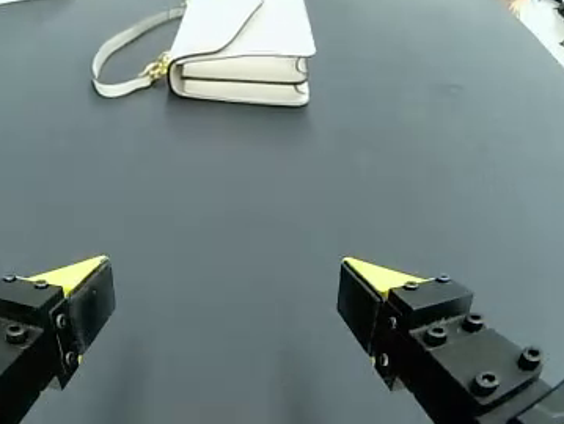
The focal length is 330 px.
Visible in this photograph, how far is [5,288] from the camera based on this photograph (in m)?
0.065

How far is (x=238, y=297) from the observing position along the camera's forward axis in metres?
0.222

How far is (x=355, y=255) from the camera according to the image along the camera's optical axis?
9.85 inches

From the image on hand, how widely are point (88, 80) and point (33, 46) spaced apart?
157 mm

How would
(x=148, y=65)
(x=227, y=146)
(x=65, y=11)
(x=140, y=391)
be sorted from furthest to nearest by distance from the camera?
(x=65, y=11)
(x=148, y=65)
(x=227, y=146)
(x=140, y=391)

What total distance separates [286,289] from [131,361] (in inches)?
4.57

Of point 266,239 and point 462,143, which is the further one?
point 462,143

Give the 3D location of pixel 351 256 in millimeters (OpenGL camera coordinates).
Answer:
(53, -35, -249)

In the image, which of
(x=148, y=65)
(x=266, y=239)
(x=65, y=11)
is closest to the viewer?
(x=266, y=239)

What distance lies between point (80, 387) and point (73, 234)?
0.118 metres

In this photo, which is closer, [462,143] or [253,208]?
[253,208]

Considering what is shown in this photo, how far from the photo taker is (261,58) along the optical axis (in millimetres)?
272

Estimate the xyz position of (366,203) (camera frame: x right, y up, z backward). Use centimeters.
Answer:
(7.2, 0.5, -27.5)

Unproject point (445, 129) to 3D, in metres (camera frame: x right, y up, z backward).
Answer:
(0.189, 0.083, -0.338)

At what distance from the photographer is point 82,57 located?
0.325 meters

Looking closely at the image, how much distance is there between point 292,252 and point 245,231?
0.038 metres

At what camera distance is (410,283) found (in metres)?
0.089

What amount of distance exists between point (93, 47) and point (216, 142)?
9.25 inches

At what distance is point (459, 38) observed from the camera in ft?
1.538

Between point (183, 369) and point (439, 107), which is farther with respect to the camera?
point (439, 107)

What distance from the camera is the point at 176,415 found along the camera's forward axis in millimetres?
175

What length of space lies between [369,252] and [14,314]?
0.768ft

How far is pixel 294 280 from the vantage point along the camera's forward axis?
0.234m
